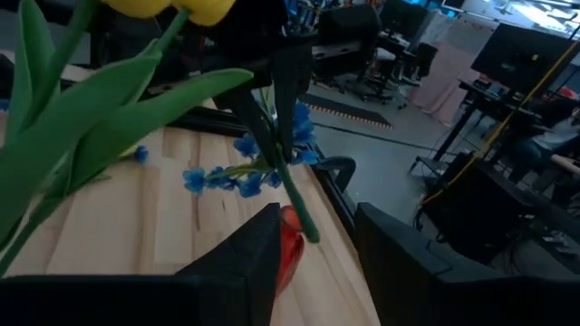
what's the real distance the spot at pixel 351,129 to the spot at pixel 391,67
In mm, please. roughly 1821 mm
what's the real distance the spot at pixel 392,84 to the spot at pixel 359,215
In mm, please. roughly 5032 mm
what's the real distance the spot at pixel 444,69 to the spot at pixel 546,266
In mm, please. roughly 3562 mm
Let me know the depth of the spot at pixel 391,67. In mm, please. roughly 4485 mm
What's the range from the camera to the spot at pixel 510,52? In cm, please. roughly 228.8 cm
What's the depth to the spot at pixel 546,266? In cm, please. roughly 201.8 cm
